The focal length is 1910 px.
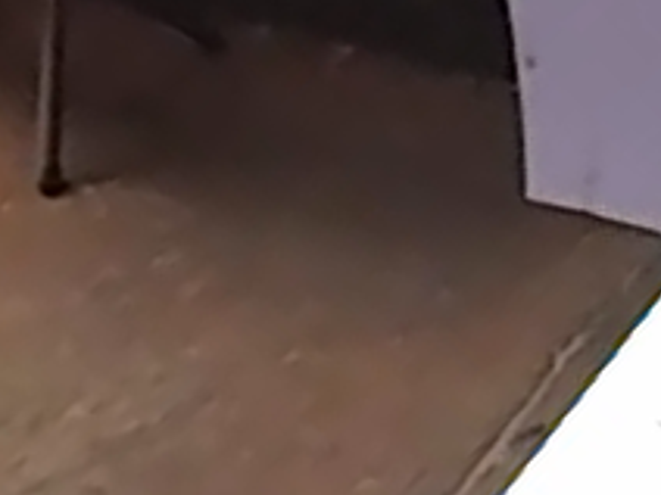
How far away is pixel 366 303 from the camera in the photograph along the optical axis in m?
1.994

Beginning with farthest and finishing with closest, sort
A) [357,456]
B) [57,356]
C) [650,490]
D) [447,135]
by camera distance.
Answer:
[447,135]
[57,356]
[357,456]
[650,490]

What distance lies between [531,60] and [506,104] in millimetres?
68

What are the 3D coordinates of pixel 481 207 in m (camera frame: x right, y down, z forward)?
(0.164, -0.044, 2.078)

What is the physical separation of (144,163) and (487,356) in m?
0.652

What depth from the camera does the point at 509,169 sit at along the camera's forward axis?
2.066 metres

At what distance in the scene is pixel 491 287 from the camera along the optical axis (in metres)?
1.966

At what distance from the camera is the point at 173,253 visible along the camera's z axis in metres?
2.115

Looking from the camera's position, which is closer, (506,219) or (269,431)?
(269,431)

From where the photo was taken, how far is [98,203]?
2.198m

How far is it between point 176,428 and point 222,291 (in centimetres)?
21.5

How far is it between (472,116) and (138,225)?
0.388 m

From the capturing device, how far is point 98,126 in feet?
7.846

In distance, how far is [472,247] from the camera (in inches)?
80.70

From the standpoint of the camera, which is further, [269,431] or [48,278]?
[48,278]

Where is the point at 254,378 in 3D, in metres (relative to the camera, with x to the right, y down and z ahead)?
(-0.072, 0.125, 1.870)

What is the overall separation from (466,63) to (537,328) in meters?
0.418

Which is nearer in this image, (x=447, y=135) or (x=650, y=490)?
(x=650, y=490)

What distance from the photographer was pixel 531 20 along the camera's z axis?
6.808ft

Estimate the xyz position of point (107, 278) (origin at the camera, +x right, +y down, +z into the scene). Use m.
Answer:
(-0.236, 0.032, 2.102)

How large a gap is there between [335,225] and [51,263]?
1.016ft

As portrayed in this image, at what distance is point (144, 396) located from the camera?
1.901 metres

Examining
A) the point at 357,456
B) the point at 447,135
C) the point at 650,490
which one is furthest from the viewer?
the point at 447,135
